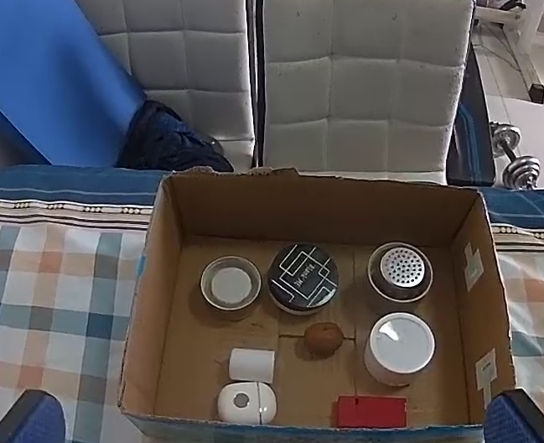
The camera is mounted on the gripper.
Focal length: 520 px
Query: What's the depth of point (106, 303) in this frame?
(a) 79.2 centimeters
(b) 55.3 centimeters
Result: (b) 55.3 centimeters
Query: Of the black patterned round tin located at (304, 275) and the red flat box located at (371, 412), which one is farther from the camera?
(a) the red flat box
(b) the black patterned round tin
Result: (b) the black patterned round tin
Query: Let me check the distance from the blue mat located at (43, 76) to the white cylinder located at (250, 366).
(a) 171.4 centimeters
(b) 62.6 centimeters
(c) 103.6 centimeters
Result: (b) 62.6 centimeters
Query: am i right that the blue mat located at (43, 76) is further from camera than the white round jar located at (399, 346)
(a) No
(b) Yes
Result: (b) Yes
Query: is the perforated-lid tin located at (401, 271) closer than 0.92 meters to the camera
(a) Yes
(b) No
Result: (a) Yes
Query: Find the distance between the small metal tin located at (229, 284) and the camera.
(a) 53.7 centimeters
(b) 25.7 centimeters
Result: (a) 53.7 centimeters
